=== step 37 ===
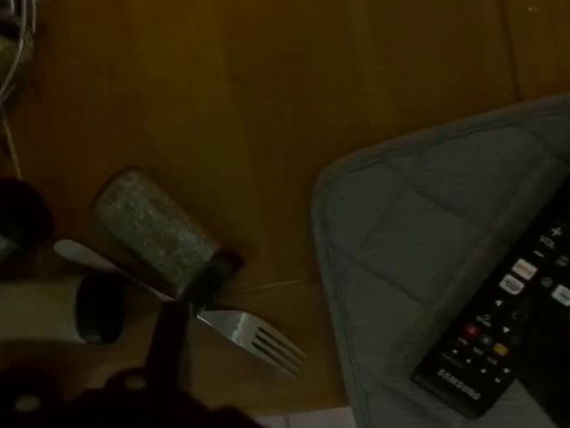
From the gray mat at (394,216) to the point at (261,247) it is 0.080m.
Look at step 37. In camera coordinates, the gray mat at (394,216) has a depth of 0.342m.
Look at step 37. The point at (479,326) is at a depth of 0.316m.
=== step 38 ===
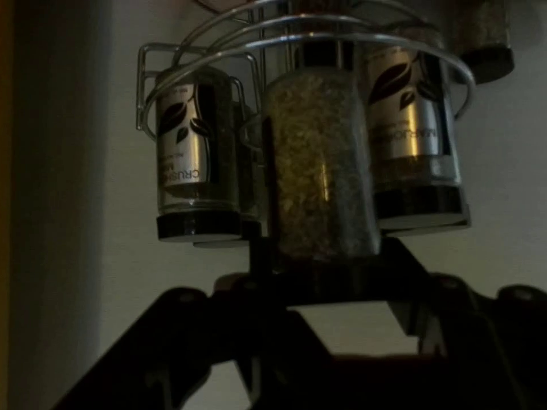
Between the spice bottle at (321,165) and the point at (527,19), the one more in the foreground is the spice bottle at (321,165).
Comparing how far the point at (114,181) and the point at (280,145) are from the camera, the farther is the point at (114,181).
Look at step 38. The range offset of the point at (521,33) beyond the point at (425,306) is 0.274m.
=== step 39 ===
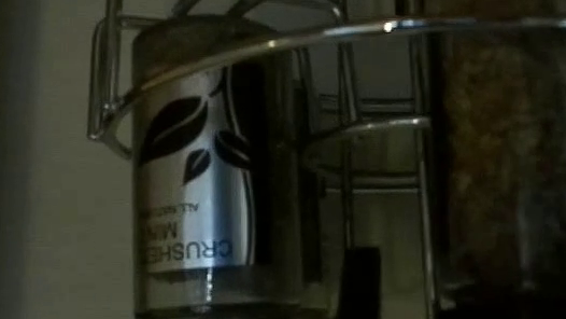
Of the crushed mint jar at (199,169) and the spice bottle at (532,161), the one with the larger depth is the crushed mint jar.
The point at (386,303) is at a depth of 0.311m.
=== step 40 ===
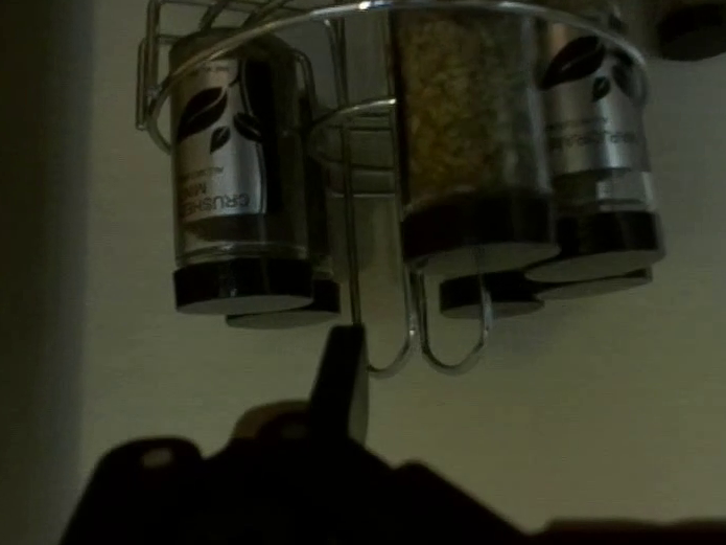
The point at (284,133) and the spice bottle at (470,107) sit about 0.081m from each other.
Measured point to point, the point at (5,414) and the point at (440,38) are 0.244m apart.
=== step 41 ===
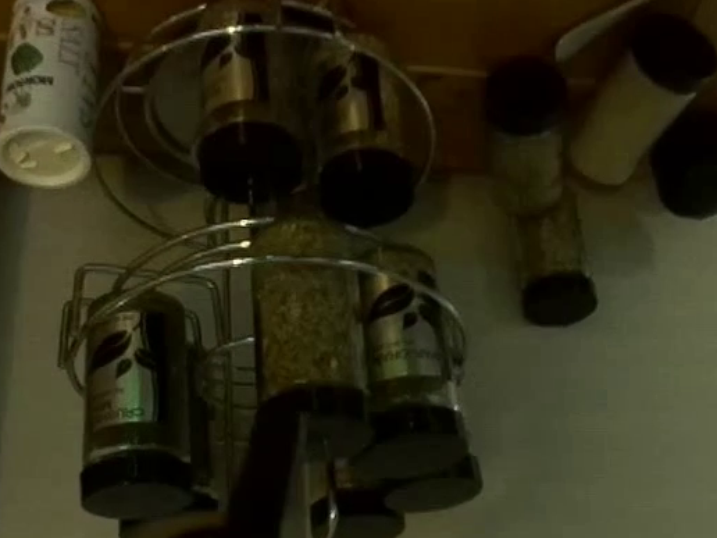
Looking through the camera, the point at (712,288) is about 0.647m away.
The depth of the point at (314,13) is 0.479m.
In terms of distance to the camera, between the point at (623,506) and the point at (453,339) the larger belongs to the point at (623,506).
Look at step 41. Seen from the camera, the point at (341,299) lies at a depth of 0.397m.
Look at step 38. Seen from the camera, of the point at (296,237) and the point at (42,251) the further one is the point at (42,251).
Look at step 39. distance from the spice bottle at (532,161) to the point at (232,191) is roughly 0.080m
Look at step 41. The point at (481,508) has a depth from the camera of 0.544m.
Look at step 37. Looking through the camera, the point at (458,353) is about 0.321m away.
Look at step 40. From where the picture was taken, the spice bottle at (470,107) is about 0.202m away.
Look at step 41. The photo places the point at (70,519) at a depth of 0.495m.
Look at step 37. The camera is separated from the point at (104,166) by 0.375m.
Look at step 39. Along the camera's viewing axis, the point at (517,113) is 0.155m out.
